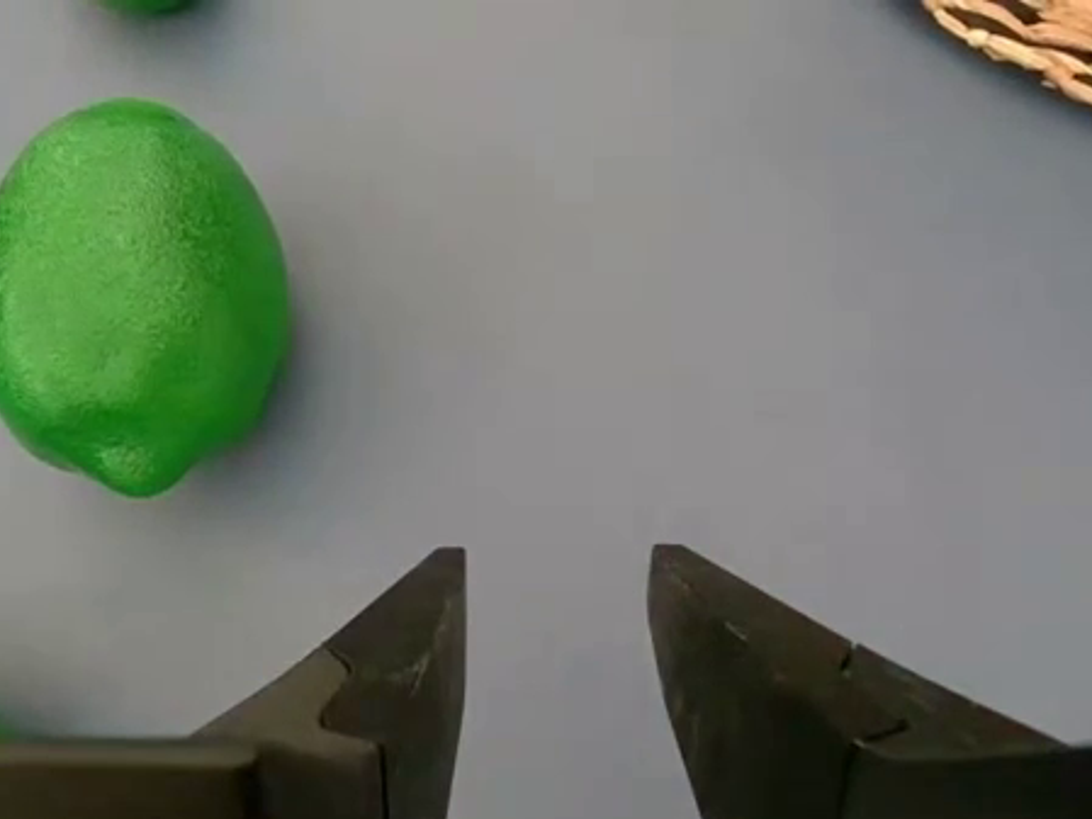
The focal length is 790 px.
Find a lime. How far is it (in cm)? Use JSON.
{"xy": [132, 287], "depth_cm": 15.3}
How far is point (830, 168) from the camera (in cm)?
18.8
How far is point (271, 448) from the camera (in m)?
0.20
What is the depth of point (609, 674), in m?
0.17
